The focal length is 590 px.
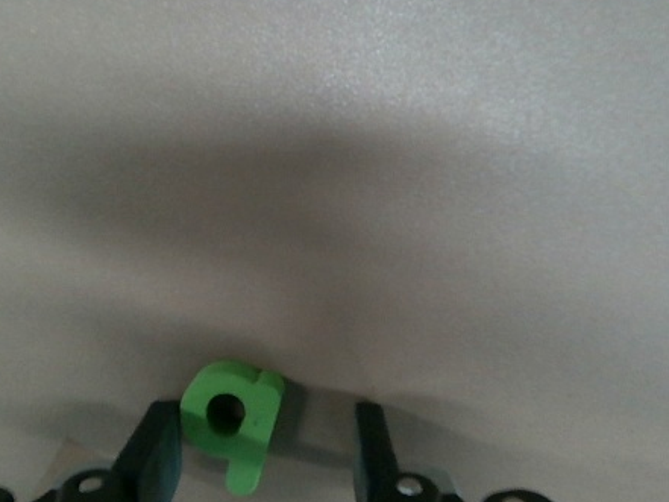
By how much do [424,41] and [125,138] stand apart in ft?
0.25

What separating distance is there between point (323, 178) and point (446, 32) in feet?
0.15

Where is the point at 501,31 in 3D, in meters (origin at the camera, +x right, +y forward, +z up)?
(0.039, 0.137, 0.052)

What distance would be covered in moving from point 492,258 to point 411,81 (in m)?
0.05

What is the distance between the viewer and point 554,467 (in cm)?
16.2

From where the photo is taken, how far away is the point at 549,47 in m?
0.14

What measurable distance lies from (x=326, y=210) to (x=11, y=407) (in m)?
0.10

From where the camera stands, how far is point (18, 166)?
14.4 cm

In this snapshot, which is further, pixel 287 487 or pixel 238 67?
pixel 287 487

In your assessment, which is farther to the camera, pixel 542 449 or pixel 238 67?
pixel 542 449

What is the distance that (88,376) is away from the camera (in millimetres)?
157

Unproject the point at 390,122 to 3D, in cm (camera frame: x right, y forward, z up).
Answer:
(1.4, 14.2, 3.1)

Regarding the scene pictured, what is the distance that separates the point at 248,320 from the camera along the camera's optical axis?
15.3cm

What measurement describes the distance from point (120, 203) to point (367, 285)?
6.6cm

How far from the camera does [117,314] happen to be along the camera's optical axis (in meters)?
0.15

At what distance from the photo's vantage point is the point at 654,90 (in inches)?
5.52

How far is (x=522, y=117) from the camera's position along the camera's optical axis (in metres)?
0.14

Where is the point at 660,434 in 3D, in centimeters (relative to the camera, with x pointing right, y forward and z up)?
(8.6, 16.0, -4.8)

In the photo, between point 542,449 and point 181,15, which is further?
point 542,449

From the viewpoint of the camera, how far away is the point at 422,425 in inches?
6.27

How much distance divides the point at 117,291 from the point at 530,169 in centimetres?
10.9
